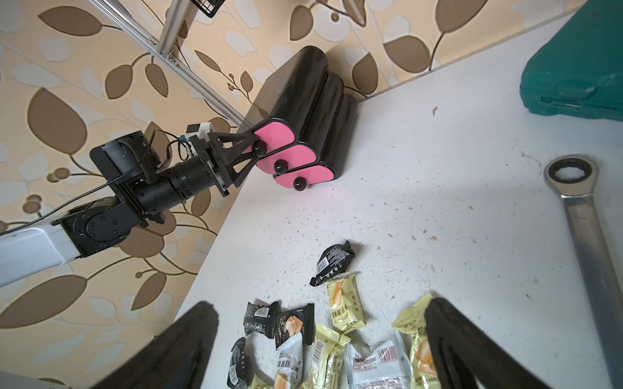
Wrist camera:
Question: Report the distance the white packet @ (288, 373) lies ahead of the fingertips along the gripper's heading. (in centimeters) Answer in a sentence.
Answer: Along the gripper's pointing direction, the white packet @ (288, 373) lies ahead of the fingertips by 9.8 centimetres.

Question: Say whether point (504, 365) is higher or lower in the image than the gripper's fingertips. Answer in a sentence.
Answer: Point (504, 365) is lower in the image.

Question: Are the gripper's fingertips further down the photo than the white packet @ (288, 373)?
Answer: No.

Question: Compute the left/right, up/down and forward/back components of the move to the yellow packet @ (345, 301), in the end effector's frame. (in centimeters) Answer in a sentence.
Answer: The TCP reaches the yellow packet @ (345, 301) after a tool-frame translation of 3.9 centimetres right, 17.2 centimetres down and 14.2 centimetres forward.

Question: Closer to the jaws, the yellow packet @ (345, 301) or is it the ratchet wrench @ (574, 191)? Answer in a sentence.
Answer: Of the yellow packet @ (345, 301) and the ratchet wrench @ (574, 191), the fingers are closer to the yellow packet.

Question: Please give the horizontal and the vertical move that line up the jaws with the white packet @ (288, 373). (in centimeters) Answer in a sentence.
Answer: Relative to where the gripper currently aims, the white packet @ (288, 373) lies 3.7 centimetres left and 24.9 centimetres down.

